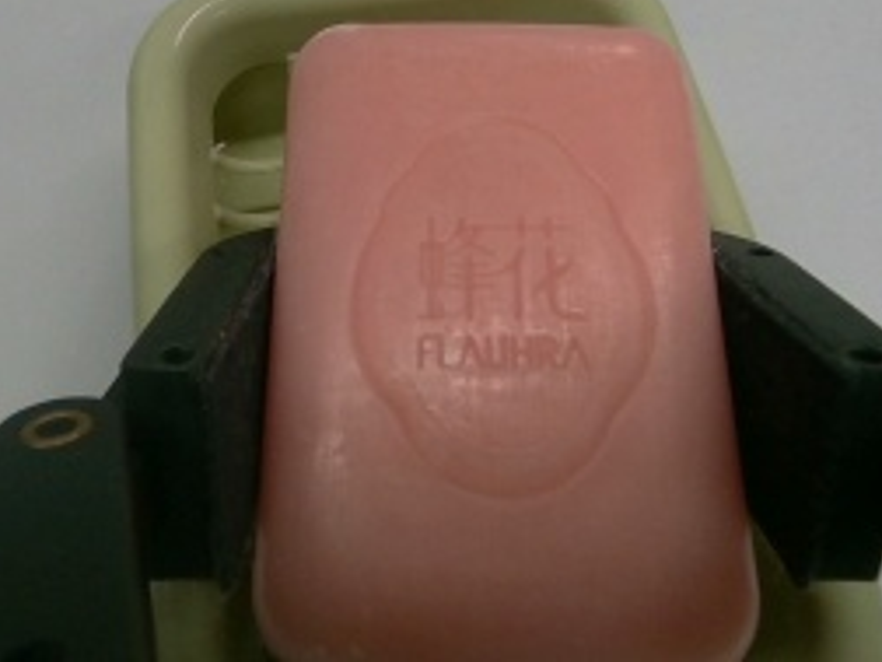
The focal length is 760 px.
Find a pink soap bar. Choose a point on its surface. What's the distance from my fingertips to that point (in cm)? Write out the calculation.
Where the fingertips would meet: pixel (471, 285), depth ≈ 11.2 cm
Pink soap bar: pixel (502, 516), depth ≈ 6.8 cm
Forward = object depth − fingertip depth = 6.8 − 11.2 = -4.4 cm
Right of the fingertips ≈ -0.1 cm
Down from the fingertips ≈ 1.8 cm
Total distance = √(forward² + right² + down²) = √((-4.4)² + (-0.1)² + 1.8²) = 4.8 cm
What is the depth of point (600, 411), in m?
0.072
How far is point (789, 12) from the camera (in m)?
0.159
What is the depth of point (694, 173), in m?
0.083
